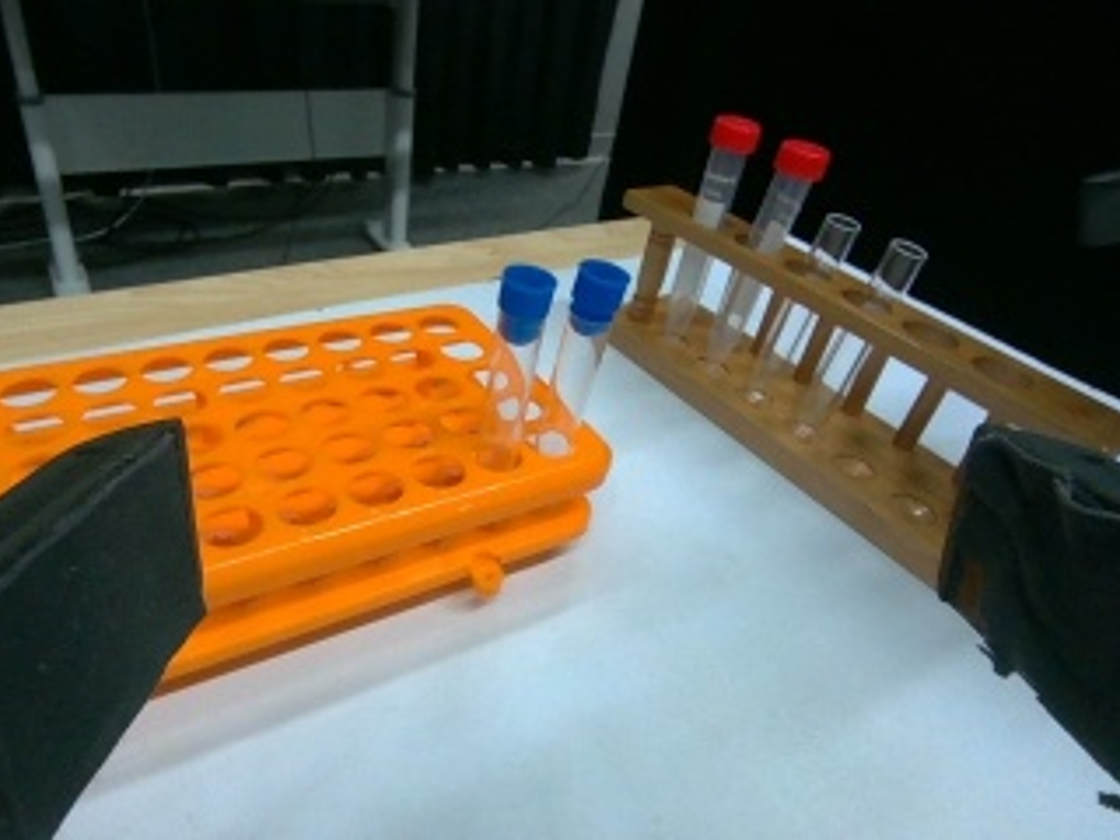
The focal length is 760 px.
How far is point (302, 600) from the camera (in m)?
0.233
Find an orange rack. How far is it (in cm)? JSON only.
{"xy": [358, 516], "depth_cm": 23.0}
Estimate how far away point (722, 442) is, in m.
0.372
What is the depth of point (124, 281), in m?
1.656
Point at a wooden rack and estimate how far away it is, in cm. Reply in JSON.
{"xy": [866, 467], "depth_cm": 34.5}
